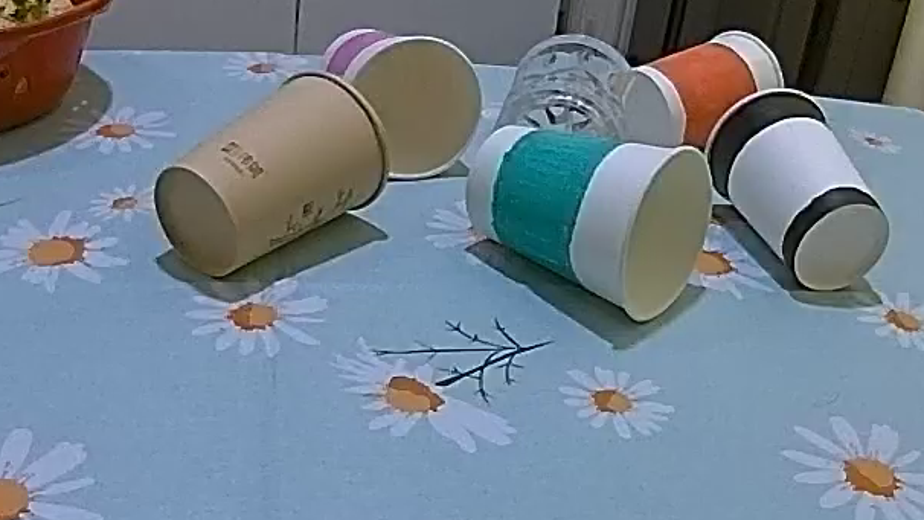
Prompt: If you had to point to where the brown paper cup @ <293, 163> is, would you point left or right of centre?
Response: Left

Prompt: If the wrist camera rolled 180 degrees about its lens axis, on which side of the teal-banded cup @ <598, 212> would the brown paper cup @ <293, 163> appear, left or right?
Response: Right

